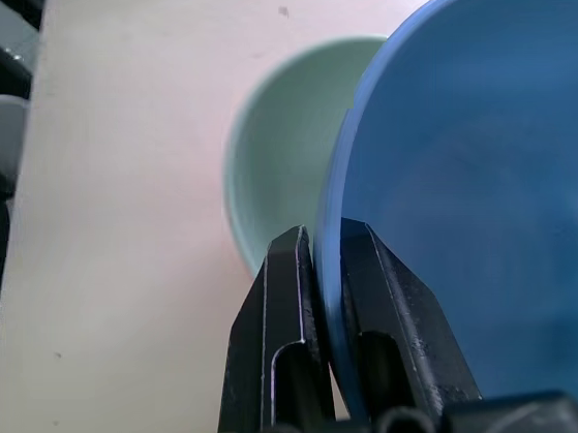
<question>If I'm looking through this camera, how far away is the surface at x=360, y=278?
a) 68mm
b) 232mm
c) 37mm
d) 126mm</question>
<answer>a) 68mm</answer>
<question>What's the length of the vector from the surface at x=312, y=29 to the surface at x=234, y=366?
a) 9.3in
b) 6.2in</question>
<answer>a) 9.3in</answer>
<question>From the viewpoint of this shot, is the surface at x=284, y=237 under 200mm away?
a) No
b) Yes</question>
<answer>b) Yes</answer>
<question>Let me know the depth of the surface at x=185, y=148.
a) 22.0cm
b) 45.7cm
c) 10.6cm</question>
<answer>a) 22.0cm</answer>
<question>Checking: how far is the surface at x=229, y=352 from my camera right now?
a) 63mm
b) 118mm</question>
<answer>a) 63mm</answer>
